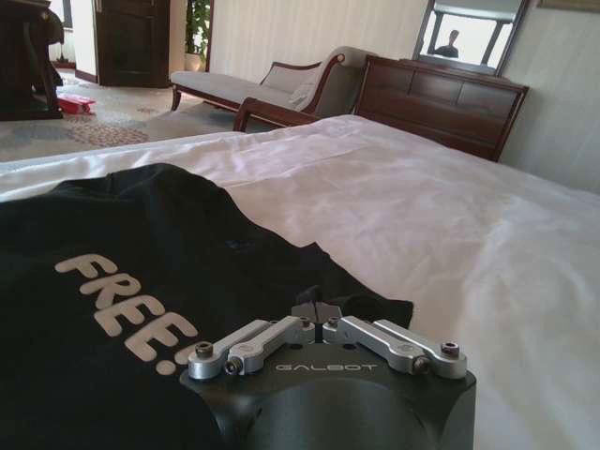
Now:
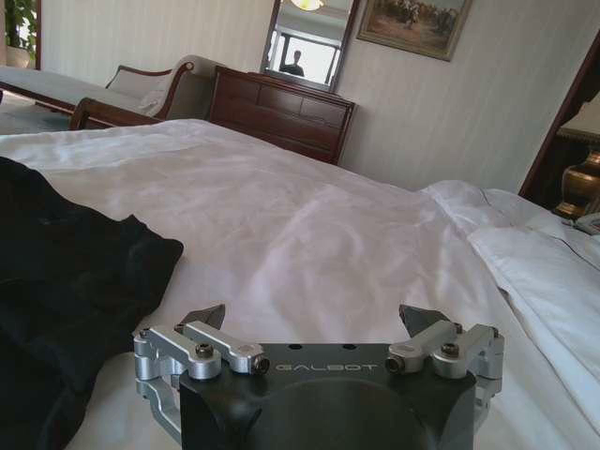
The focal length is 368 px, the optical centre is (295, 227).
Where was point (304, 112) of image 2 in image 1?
[462, 101]
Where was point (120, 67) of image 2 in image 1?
[274, 64]
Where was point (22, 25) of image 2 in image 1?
[197, 34]
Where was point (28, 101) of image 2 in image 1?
[198, 100]
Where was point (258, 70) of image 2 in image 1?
[411, 56]
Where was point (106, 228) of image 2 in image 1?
[288, 255]
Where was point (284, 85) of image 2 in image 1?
[441, 71]
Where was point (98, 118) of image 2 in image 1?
[259, 115]
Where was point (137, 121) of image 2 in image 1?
[294, 119]
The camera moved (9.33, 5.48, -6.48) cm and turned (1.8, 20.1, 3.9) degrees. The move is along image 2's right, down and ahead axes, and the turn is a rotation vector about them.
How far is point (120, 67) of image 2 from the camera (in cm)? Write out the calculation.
In image 1: (274, 64)
Lens distortion: small
With the camera's turn undone = (274, 64) rotated by (-1.8, -20.1, -3.9) degrees = (125, 70)
Disparity in x = 125 − 120 = 5 px, too small to triangulate
Depth ≈ 354.3 cm
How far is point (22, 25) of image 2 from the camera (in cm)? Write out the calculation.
In image 1: (197, 34)
Lens distortion: small
With the camera's turn undone = (197, 34) rotated by (-1.8, -20.1, -3.9) degrees = (25, 28)
Disparity in x = 25 − 22 = 3 px, too small to triangulate
Depth ≈ 420.4 cm
